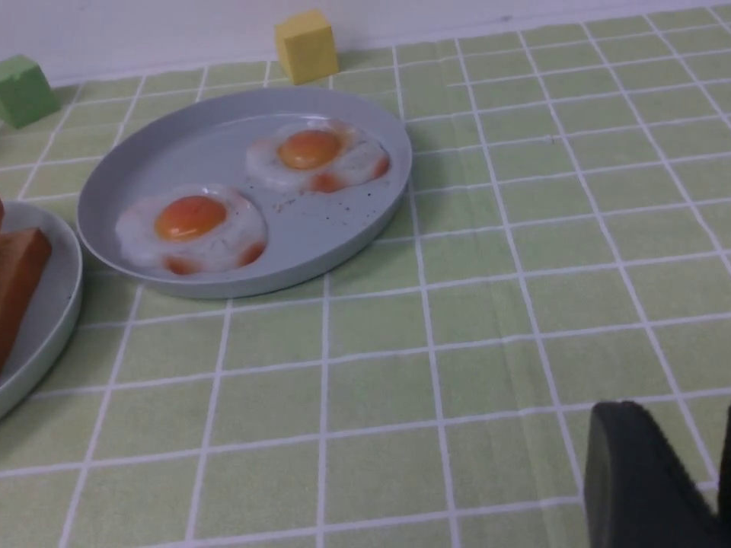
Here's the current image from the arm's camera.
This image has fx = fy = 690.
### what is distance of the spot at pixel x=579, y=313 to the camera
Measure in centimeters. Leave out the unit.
31.0

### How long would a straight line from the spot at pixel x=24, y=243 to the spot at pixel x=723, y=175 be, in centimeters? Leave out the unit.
37.4

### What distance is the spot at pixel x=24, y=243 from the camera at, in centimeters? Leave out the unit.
37.3

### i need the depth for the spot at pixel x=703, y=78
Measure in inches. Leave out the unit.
17.5

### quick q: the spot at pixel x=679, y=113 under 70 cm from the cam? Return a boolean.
true

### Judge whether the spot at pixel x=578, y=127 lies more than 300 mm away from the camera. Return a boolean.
true

